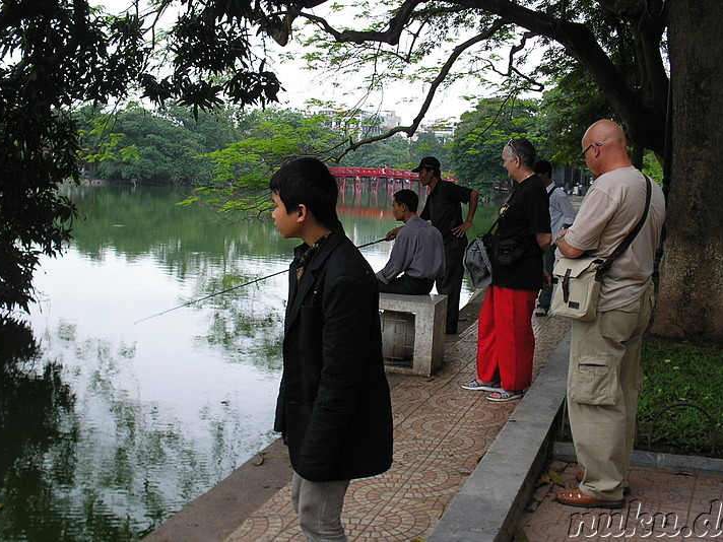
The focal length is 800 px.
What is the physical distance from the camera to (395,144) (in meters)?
52.3

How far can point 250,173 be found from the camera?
13.7m

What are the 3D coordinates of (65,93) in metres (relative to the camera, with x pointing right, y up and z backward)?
(-2.76, 1.65, -7.44)

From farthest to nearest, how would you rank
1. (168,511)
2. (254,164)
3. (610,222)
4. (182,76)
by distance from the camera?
(254,164), (182,76), (168,511), (610,222)

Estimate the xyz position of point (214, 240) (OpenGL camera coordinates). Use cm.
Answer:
(-398, 84, -2169)

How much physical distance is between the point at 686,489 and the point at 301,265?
2509mm

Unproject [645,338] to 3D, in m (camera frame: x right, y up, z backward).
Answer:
(2.36, -0.56, -6.73)

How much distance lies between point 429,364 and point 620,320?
9.58 ft

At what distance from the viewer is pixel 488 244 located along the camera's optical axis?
5793 mm

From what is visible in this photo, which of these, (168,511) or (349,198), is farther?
(349,198)

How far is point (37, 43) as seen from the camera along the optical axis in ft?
22.5

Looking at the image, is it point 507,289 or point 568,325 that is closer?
point 507,289

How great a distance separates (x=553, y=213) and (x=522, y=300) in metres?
2.81

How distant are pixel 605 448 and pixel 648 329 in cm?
357

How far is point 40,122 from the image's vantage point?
26.5 feet

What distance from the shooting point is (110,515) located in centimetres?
525

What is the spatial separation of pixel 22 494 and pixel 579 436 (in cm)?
400

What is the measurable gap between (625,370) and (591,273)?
51cm

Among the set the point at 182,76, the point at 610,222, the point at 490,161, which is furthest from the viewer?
the point at 490,161

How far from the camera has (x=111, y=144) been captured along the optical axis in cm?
1115

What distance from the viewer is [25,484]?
5.78 m

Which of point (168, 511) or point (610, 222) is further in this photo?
point (168, 511)

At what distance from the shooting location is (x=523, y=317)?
545cm
